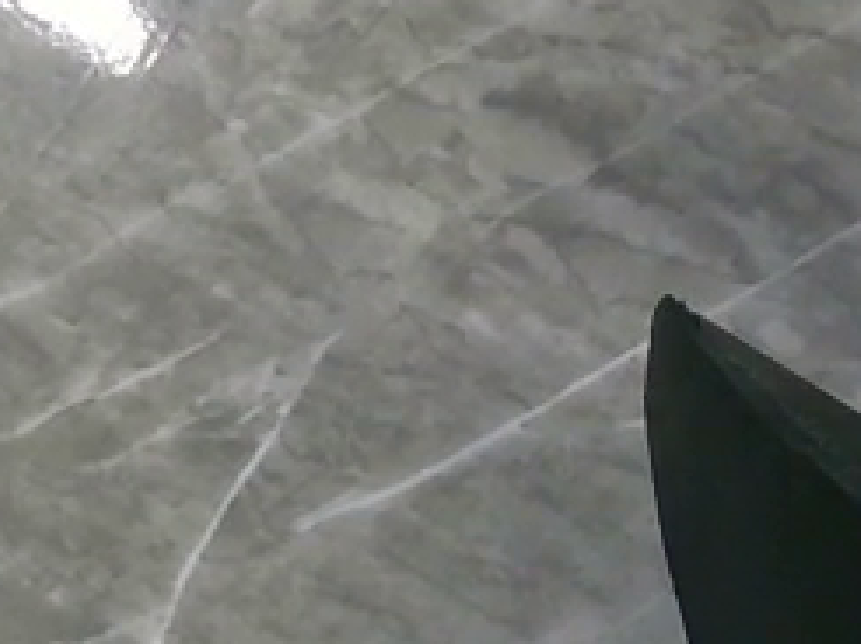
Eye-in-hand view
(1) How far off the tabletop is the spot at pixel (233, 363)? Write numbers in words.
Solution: Zero centimetres.
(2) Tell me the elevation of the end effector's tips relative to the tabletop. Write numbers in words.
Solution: Fourteen centimetres.
